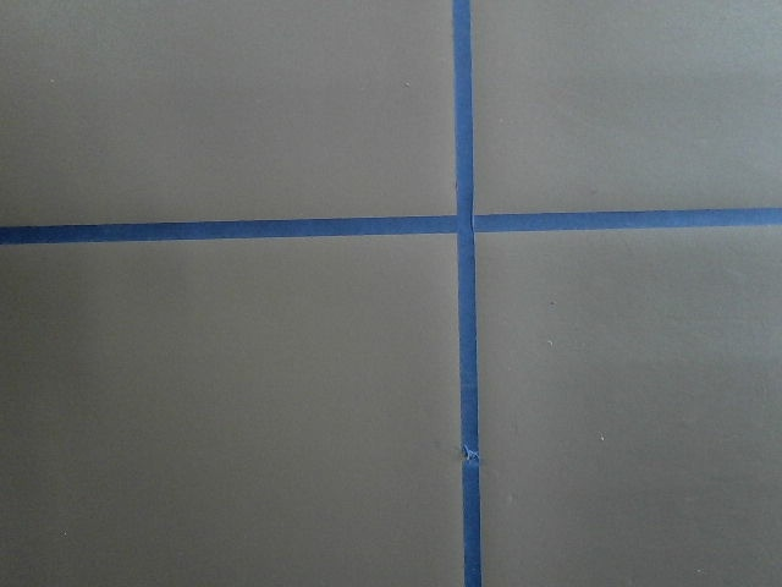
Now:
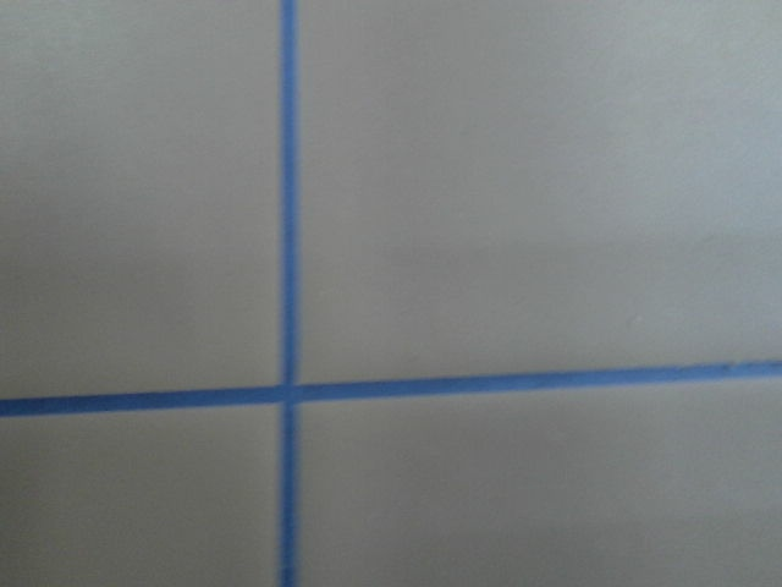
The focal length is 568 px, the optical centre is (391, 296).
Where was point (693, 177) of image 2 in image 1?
out of view
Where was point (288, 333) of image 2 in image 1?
[458, 163]
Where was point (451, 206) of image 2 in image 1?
[634, 29]
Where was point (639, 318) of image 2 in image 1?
out of view
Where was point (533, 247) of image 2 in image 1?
[719, 77]
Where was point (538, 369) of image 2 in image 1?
[714, 208]
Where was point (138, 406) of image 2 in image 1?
[308, 233]
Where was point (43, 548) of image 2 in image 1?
[221, 366]
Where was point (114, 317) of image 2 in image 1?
[280, 142]
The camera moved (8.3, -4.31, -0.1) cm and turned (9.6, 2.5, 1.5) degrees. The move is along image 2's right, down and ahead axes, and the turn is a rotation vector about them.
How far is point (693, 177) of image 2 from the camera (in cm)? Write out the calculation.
In image 1: out of view, so can't triangulate
Depth by eye ≈ 35.7 cm
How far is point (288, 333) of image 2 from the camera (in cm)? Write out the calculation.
In image 1: (458, 163)
Lens distortion: small
With the camera's turn undone = (458, 163) rotated by (-9.6, -2.5, -1.5) degrees = (429, 259)
Disparity in x = 429 - 288 = 141 px
Pixels from centre = 429 - 391 = 38 px
Depth = (focal length × move right - pixels from centre × move ahead) / disparity = (568 × 8.3 - 38 × (-0.1)) / 141 = (4714.4 - (-3.8)) / 141 = 4718.2 / 141 = 33.5 cm
